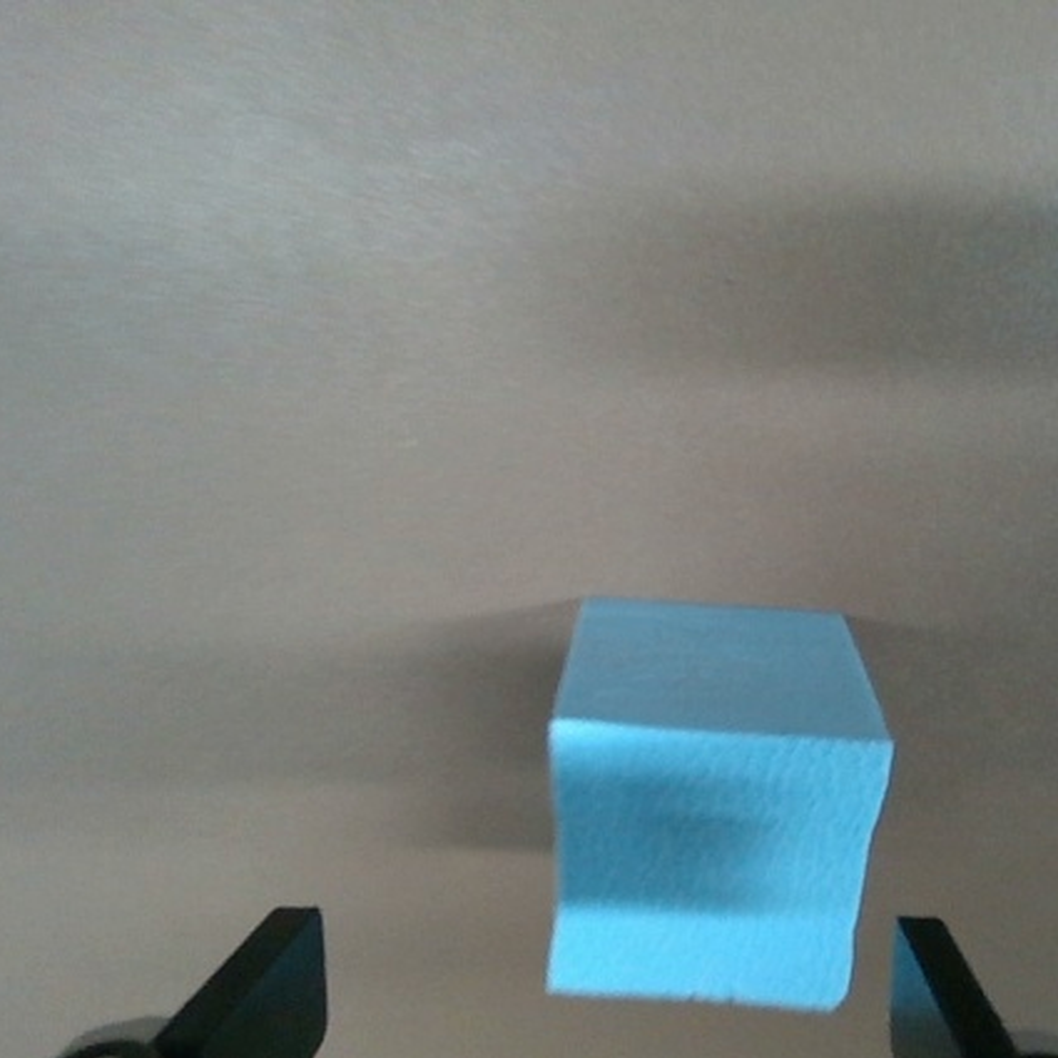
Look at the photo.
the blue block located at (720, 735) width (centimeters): 5.4
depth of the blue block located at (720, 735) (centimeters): 15.6
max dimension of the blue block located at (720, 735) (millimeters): 80
